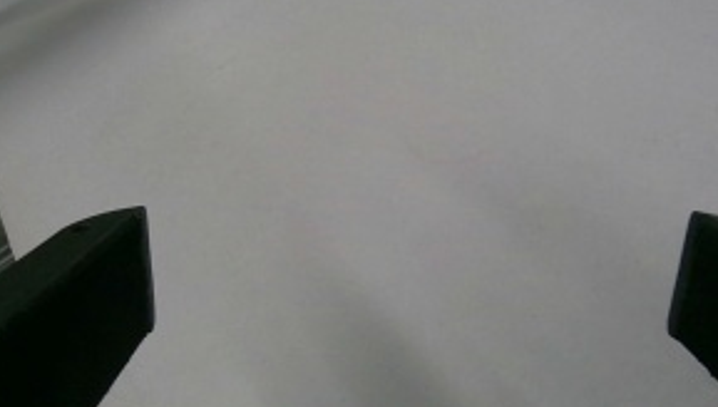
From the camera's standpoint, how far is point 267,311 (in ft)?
0.588

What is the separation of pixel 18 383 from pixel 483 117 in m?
0.174

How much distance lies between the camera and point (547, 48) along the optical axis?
0.217m

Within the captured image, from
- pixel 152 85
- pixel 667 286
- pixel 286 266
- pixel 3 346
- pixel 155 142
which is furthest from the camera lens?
pixel 152 85

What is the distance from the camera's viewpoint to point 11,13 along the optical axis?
0.400m

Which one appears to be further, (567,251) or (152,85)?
(152,85)

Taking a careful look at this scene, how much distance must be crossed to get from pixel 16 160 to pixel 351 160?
0.187 metres

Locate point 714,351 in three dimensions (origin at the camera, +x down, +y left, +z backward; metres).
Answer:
(0.022, -0.054, -0.082)

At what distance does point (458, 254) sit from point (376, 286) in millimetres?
28

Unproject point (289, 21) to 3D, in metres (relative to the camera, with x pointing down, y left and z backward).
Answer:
(-0.098, 0.037, -0.285)

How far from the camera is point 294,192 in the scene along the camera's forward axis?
8.21 inches

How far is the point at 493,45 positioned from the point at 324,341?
0.142m

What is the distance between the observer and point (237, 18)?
302 millimetres

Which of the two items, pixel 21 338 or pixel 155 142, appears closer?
pixel 21 338

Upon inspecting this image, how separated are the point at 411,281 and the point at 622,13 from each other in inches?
5.68

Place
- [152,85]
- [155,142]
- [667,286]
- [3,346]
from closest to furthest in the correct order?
[3,346] → [667,286] → [155,142] → [152,85]

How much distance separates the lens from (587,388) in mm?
138

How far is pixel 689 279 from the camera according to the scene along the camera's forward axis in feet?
0.280

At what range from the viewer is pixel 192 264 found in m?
0.201

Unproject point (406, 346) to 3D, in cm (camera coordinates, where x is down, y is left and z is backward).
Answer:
(4.1, -1.4, -15.9)

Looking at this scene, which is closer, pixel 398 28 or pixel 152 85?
pixel 398 28

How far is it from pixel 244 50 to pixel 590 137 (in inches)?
7.01

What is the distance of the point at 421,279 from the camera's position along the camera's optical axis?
0.171 m
